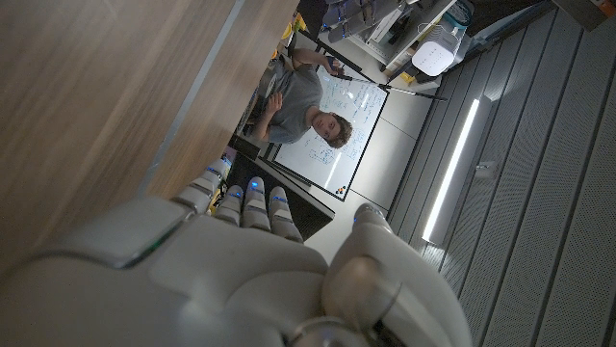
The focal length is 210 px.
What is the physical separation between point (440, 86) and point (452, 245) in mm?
1931

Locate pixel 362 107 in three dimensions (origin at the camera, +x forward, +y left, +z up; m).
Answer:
(2.272, -0.623, 0.701)

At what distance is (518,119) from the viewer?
1.594 meters

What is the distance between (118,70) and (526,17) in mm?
3016

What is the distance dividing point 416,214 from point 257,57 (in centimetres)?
213.4

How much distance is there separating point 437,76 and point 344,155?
145.6 centimetres

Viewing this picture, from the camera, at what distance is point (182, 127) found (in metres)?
0.256

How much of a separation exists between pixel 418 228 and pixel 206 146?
210.2 cm

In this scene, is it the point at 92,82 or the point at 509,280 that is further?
the point at 509,280

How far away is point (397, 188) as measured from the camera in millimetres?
2526

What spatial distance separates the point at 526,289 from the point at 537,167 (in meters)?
0.704

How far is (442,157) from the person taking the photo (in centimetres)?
211.0

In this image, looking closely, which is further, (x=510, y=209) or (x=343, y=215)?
(x=343, y=215)

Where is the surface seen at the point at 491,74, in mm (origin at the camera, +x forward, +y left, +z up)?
(2034, -1788, 916)

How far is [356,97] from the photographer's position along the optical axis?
2.257m

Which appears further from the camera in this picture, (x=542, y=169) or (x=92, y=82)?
(x=542, y=169)

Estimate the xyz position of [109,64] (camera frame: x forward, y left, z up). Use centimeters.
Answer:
(13.0, 11.9, 6.5)

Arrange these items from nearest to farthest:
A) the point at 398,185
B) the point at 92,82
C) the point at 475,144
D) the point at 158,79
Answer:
the point at 92,82 < the point at 158,79 < the point at 475,144 < the point at 398,185

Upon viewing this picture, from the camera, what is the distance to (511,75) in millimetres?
1823

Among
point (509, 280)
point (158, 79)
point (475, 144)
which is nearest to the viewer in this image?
point (158, 79)

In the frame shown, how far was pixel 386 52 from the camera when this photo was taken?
2.342 m

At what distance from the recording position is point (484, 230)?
1460 mm

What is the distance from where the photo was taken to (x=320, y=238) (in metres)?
2.325
